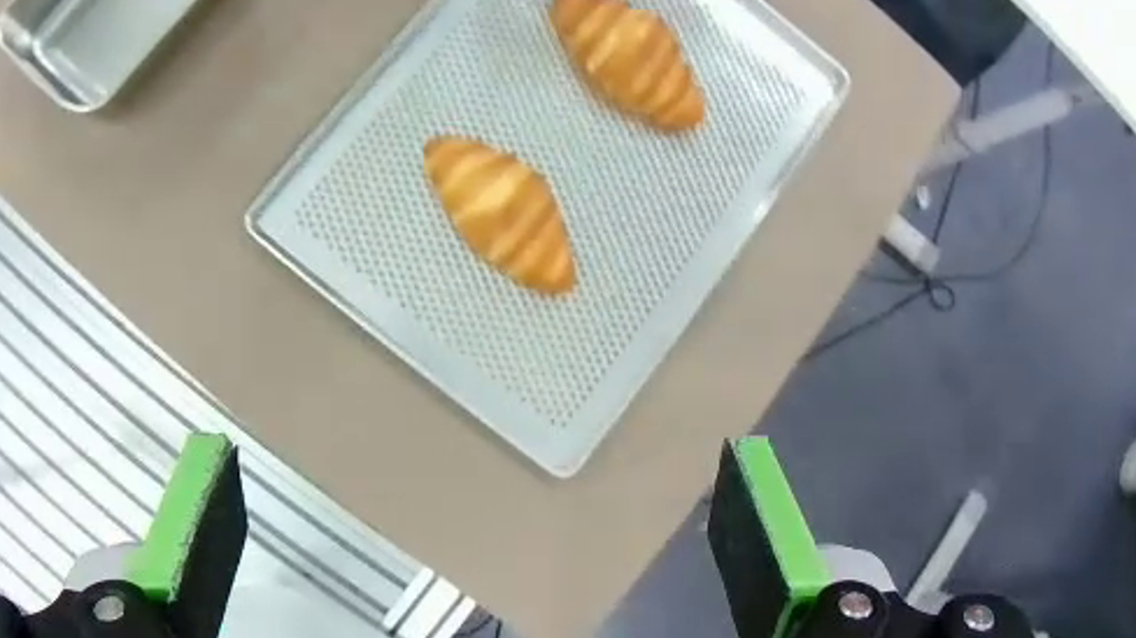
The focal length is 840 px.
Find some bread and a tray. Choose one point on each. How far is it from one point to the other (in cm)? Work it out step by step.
Bread: at (503, 208), depth ≈ 58.0 cm
Tray: at (662, 208), depth ≈ 64.0 cm
Difference across the image ≈ 12.4 cm
Depth difference = 64.0 − 58.0 = 6.0 cm
Total distance = √(difference across the image² + depth difference²) = √(12.4² + 6.0²) = 13.8 cm
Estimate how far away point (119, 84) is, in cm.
56.5
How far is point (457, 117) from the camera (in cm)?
63.9
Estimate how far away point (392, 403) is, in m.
0.604
